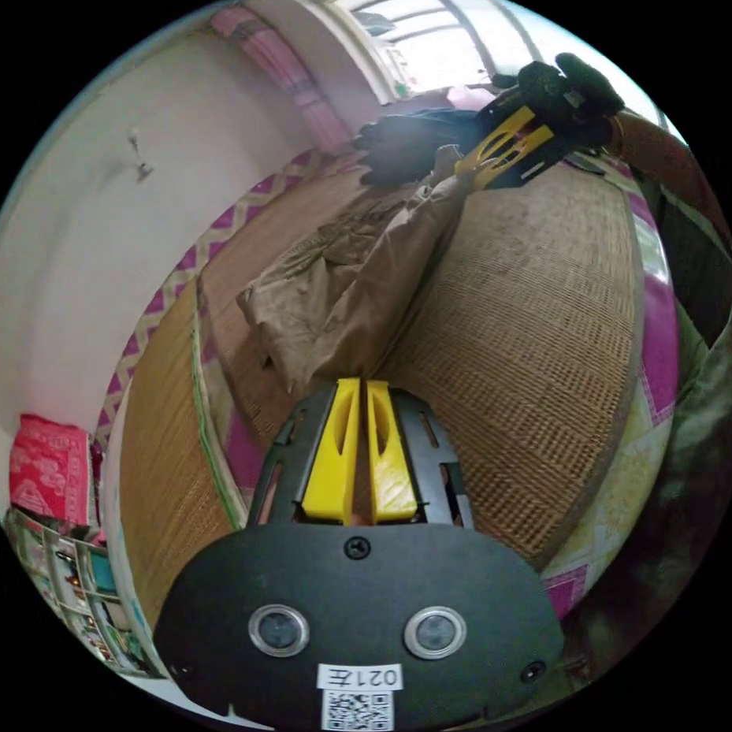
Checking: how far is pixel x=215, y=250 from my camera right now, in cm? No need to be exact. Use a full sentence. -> Seen from the camera, pixel x=215, y=250 lies at a depth of 144 centimeters.
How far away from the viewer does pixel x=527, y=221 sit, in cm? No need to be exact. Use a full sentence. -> From where the picture was taken, pixel x=527, y=221 is about 29 centimeters away.
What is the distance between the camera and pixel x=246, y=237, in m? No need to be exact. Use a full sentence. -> The estimated depth of pixel x=246, y=237 from the camera is 1.10 meters.
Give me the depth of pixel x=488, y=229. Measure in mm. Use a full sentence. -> The z-distance from the camera to pixel x=488, y=229 is 313 millimeters.
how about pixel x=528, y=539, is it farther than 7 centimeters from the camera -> Yes
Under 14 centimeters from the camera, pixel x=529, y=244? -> No
